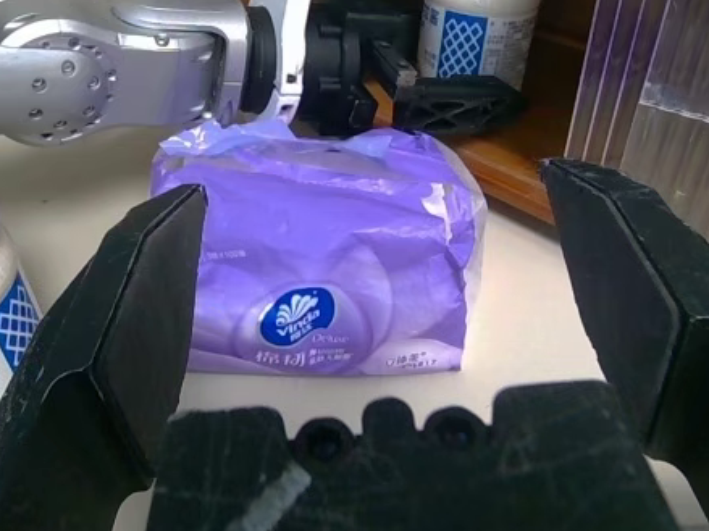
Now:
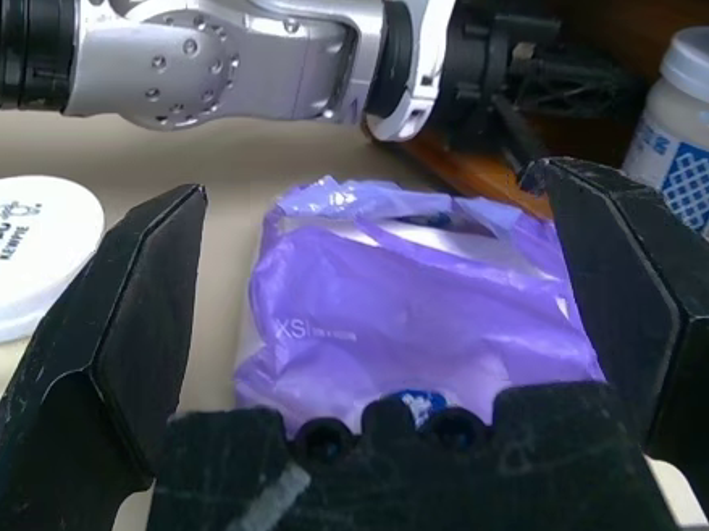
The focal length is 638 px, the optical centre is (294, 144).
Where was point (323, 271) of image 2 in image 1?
hidden
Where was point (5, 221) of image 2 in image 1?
out of view
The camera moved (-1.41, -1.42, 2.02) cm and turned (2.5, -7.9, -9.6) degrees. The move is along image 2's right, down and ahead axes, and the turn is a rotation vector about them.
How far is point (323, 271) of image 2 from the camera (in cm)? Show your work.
Same point in image 1: hidden, so can't triangulate
Estimated depth ≈ 18.8 cm
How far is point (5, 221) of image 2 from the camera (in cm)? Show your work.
Same point in image 1: out of view, so can't triangulate
Estimated depth ≈ 17.4 cm
